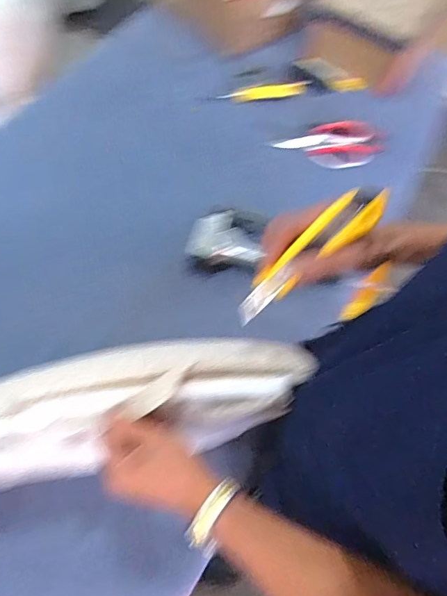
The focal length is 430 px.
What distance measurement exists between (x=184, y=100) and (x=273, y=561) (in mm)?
856

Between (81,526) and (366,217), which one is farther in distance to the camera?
(81,526)

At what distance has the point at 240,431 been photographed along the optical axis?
487 millimetres

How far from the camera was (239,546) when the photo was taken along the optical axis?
0.361m

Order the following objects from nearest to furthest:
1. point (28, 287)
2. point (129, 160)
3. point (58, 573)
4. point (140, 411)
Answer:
1. point (140, 411)
2. point (58, 573)
3. point (28, 287)
4. point (129, 160)

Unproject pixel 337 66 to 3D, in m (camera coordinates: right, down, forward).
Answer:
(0.245, -0.499, 0.928)

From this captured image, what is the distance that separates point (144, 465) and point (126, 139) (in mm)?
684

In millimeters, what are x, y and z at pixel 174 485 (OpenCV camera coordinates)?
(-44, 169, 392)

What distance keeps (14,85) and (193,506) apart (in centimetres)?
200.2

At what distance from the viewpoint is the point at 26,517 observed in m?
0.540

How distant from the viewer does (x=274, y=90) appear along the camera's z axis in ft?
2.971

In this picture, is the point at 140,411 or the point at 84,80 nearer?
the point at 140,411

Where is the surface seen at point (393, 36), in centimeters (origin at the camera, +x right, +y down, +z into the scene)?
(34.2, -52.8, 87.0)

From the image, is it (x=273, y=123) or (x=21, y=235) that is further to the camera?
(x=273, y=123)

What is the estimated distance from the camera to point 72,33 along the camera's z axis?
2.114m

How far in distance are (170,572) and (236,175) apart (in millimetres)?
675

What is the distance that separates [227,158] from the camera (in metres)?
0.874

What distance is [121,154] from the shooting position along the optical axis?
867mm

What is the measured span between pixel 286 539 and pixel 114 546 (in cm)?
27.6

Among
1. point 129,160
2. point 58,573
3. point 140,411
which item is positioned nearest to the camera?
point 140,411

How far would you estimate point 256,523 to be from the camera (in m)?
0.376

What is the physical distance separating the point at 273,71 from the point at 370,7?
22.9 cm

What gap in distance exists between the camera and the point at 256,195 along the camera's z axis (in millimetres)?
859
